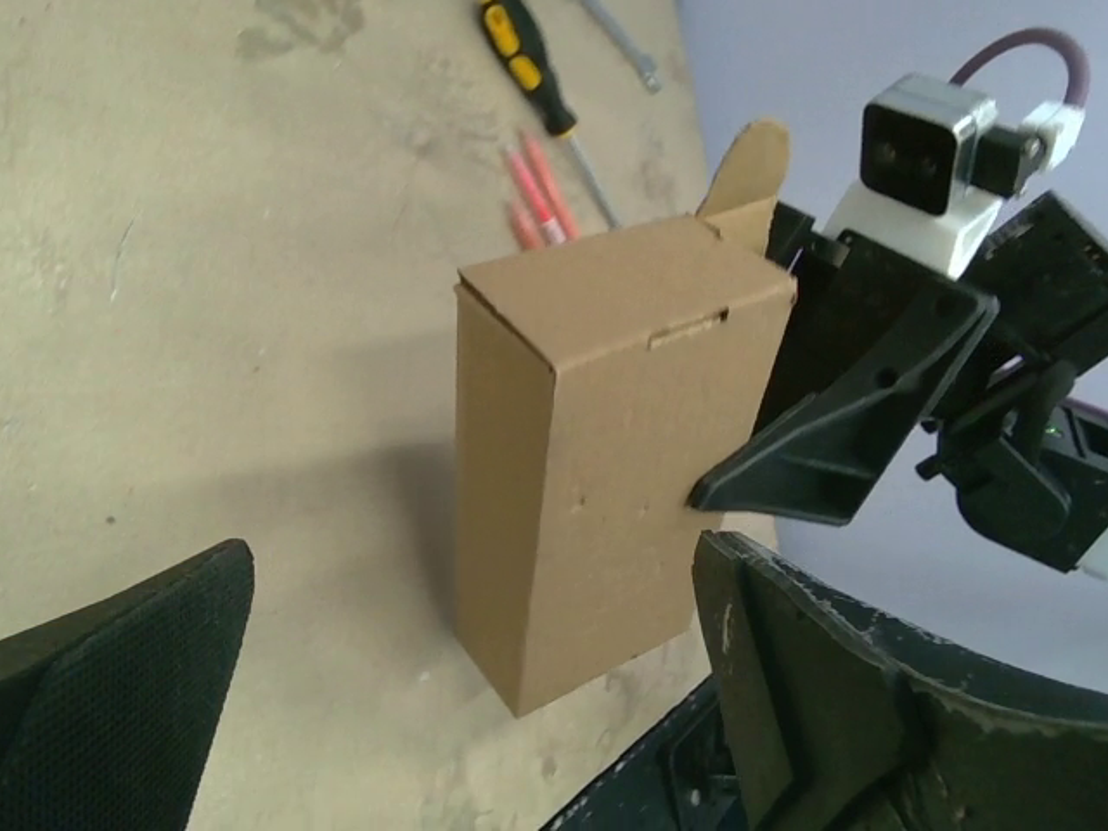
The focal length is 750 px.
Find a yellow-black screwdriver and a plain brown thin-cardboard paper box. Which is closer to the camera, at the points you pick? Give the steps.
Yellow-black screwdriver: at (525, 64), depth ≈ 45.9 cm
Plain brown thin-cardboard paper box: at (622, 324), depth ≈ 20.0 cm
Comparison: 20.0 < 45.9
Closer to the camera: plain brown thin-cardboard paper box
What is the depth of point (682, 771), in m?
0.483
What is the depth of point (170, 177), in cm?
26.4
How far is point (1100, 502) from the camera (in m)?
0.336
